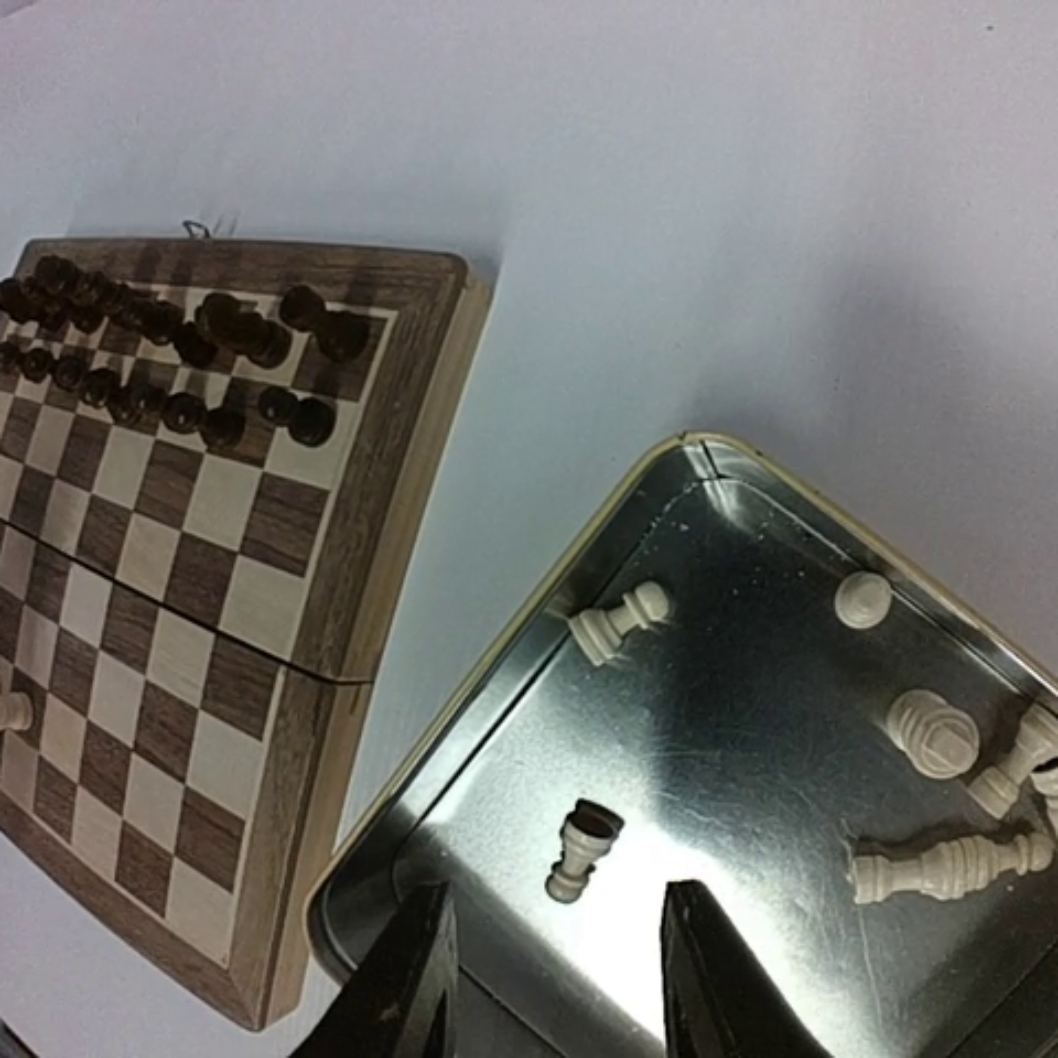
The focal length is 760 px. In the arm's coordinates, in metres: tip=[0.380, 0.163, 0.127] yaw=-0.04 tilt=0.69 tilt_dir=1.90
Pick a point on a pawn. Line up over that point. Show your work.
Pawn: at (307, 419)
Spot straight below the gripper: (686, 774)
Error right in the image ≈ -0.111 m
Error up in the image ≈ 0.111 m
Image right, in the arm's axes = (cos(yaw), sin(yaw)) = (cos(-0.04), sin(-0.04)) = (0.999, -0.040)
Image up, in the arm's axes = (-sin(yaw), cos(yaw)) = (0.040, 0.999)
Move = error right × image right + error up × image up = -0.111 × (0.999, -0.040) + 0.111 × (0.040, 0.999) = (-0.106, 0.115) m
New position = tip + move = (0.380, 0.163) + (-0.106, 0.115) = (0.274, 0.278) m
Distance to move = √((-0.106)² + 0.115²) = 0.156 m
Lined up already (within 0.02 m)? 0.156 ≥ 0.02, so no
